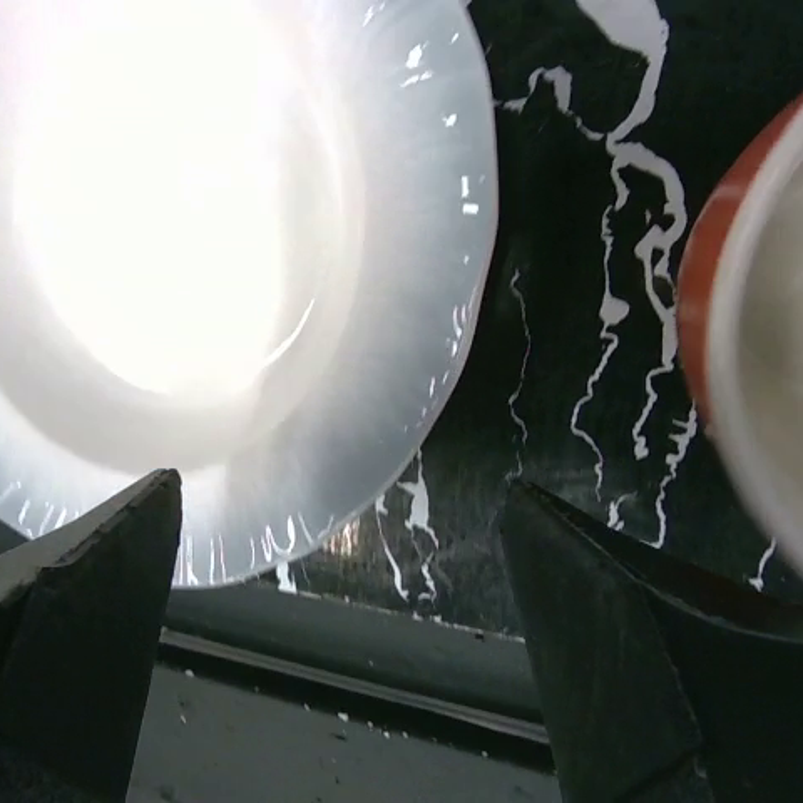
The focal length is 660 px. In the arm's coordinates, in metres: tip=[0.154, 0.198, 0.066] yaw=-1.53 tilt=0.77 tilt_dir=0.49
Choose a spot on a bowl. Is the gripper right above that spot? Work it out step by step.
Bowl: pixel (775, 301)
Where the gripper would land: (358, 477)
Gap right in the image ~ 0.092 m
Gap up in the image ~ 0.042 m
Image right, in the arm's axes = (cos(yaw), sin(yaw)) = (cos(-1.53), sin(-1.53)) = (0.041, -0.999)
Image up, in the arm's axes = (-sin(yaw), cos(yaw)) = (0.999, 0.041)
Move = gap right * image right + gap up * image up = 0.092 * (0.041, -0.999) + 0.042 * (0.999, 0.041) = (0.046, -0.090) m
New position = tip + move = (0.154, 0.198) + (0.046, -0.090) = (0.200, 0.108) m
Distance to move = sqrt(0.046**2 + (-0.090)**2) = 0.101 m
Lined up (within 0.02 m)? 0.101 >= 0.02, so no
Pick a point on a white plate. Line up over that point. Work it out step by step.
White plate: pixel (72, 208)
Where the gripper would land: (358, 477)
Gap right in the image ~ -0.101 m
Gap up in the image ~ 0.070 m
Image right, in the arm's axes = (cos(yaw), sin(yaw)) = (cos(-1.53), sin(-1.53)) = (0.041, -0.999)
Image up, in the arm's axes = (-sin(yaw), cos(yaw)) = (0.999, 0.041)
Move = gap right * image right + gap up * image up = -0.101 * (0.041, -0.999) + 0.070 * (0.999, 0.041) = (0.066, 0.104) m
New position = tip + move = (0.154, 0.198) + (0.066, 0.104) = (0.220, 0.302) m
Distance to move = sqrt(0.066**2 + 0.104**2) = 0.123 m
Lined up before the move (within 0.02 m)? 0.123 >= 0.02, so no
